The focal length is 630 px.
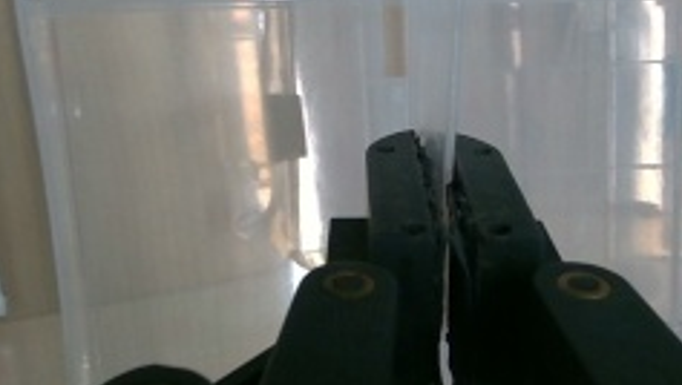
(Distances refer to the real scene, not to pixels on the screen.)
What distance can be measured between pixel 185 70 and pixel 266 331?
0.405ft

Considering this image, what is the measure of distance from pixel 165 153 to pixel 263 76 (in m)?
0.053

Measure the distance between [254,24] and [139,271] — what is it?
0.388ft

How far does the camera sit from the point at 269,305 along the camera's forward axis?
294 mm

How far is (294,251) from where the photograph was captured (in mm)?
290

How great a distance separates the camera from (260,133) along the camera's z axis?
10.84 inches

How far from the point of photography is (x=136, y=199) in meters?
0.273

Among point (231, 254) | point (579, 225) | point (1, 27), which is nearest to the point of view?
point (1, 27)

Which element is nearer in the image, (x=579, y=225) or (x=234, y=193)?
(x=234, y=193)

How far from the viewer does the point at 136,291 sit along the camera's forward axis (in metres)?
0.282

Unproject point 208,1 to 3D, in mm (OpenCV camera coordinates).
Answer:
(-55, -80, 260)

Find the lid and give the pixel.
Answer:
[456,15]

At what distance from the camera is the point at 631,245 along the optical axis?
1.121ft

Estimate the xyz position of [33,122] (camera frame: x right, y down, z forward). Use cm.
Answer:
(-12.3, -2.9, 25.6)

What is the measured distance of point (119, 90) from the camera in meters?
0.262

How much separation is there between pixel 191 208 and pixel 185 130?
3.4cm

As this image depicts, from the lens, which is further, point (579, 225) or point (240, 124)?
point (579, 225)

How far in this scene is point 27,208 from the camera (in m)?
0.261
